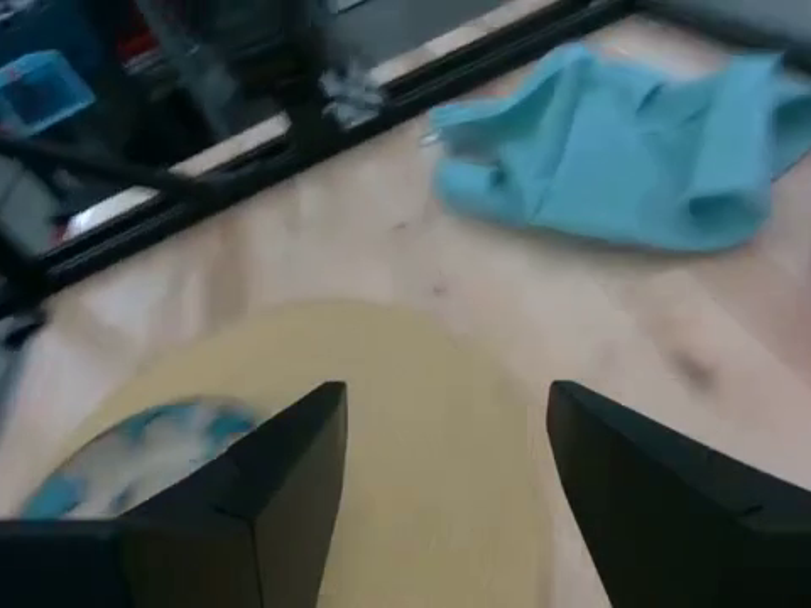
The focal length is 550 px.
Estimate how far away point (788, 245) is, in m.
0.320
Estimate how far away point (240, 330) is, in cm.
44.4
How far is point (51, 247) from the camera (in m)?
0.652
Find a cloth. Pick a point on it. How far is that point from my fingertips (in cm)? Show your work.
Where the fingertips would meet: pixel (448, 401), depth ≈ 10.9 cm
Cloth: pixel (625, 157), depth ≈ 36.0 cm
Ahead = object depth - fingertip depth = 36.0 - 10.9 = 25.1 cm
Right of the fingertips ≈ 14.2 cm
Down from the fingertips ≈ -11.8 cm
Straight-line distance = sqrt(ahead^2 + right^2 + down^2) = sqrt(25.1^2 + 14.2^2 + (-11.8)^2) = 31.2 cm
